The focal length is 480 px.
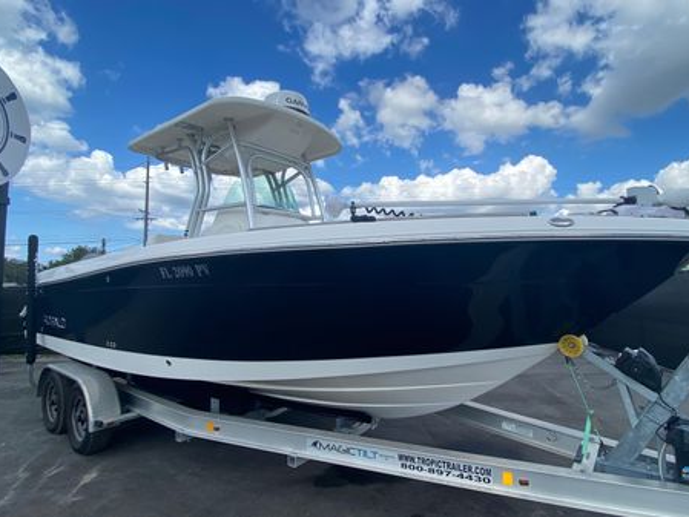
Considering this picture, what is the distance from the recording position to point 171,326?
3384mm

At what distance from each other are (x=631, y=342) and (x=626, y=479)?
7.35m

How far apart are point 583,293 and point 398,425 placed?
2683 millimetres

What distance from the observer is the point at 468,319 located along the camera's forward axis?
8.51 feet

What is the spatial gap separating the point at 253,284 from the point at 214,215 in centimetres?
145

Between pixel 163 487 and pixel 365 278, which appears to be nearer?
pixel 365 278

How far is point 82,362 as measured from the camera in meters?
4.79

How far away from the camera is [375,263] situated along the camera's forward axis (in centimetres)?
257

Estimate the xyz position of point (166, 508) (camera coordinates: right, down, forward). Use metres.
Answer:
(-1.11, 1.57, 3.12)

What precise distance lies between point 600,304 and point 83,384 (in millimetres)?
3876

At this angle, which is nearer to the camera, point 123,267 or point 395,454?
point 395,454

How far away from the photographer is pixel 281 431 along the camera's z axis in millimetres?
3098

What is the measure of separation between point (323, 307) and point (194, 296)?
95cm

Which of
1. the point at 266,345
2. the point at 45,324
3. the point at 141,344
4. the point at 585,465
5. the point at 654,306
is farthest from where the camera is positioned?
the point at 654,306

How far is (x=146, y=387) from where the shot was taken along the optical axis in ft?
14.4

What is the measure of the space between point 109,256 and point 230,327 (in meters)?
1.48

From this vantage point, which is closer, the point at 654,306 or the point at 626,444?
the point at 626,444

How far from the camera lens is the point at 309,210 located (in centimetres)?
471

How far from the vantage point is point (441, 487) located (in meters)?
3.36

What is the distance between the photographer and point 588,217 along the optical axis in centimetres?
240

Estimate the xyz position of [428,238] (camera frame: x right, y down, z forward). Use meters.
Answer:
(0.43, -0.10, 2.44)

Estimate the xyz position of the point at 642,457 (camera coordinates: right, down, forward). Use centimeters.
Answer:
(179, 120, 278)

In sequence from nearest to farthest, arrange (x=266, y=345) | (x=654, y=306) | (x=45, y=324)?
(x=266, y=345) → (x=45, y=324) → (x=654, y=306)
